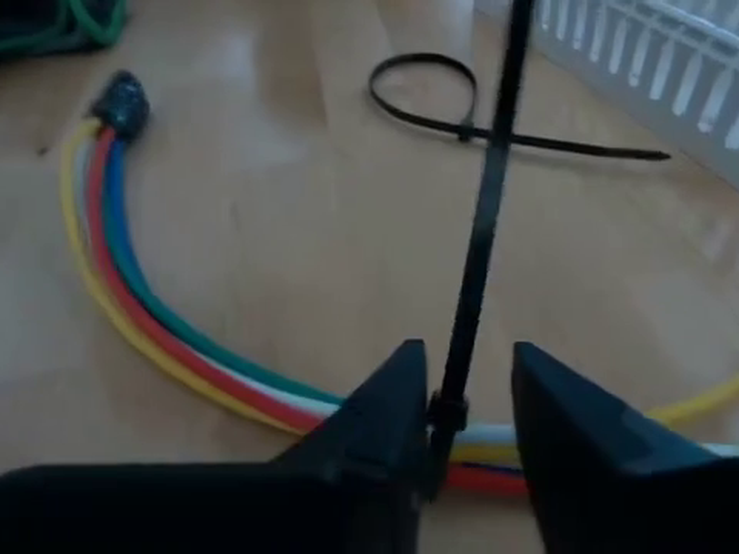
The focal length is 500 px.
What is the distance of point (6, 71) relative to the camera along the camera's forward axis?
311 mm

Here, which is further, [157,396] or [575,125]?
[575,125]

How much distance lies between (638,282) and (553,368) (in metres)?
0.10

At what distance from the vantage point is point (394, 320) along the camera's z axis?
0.539 ft

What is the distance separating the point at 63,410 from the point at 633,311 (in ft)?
0.59

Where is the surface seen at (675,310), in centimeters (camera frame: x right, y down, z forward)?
(10.1, 1.1, 15.7)

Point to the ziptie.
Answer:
[482, 200]

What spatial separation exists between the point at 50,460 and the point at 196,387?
4.3 cm

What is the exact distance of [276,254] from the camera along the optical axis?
18.8 cm

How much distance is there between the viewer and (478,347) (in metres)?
0.15

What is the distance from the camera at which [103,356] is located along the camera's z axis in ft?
0.54

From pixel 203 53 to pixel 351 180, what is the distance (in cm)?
16.0

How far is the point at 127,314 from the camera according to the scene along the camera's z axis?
17.0 centimetres

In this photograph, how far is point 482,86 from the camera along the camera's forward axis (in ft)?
0.83

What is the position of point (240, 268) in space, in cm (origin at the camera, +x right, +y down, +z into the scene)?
(-4.6, -0.3, 18.5)

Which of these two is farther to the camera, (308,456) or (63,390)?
(63,390)

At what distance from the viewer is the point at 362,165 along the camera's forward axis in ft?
0.72
